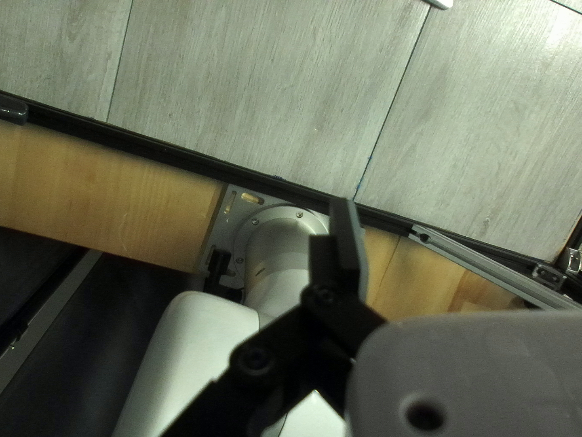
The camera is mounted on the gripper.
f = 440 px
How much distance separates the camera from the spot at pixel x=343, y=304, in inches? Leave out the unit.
4.1

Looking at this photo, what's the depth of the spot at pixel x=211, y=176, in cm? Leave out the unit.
50.7

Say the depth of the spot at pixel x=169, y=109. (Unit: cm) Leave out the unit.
48.8

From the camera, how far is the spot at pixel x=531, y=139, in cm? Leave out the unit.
53.4

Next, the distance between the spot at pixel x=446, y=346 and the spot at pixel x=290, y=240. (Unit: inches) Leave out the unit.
14.3

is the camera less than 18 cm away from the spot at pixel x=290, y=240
No

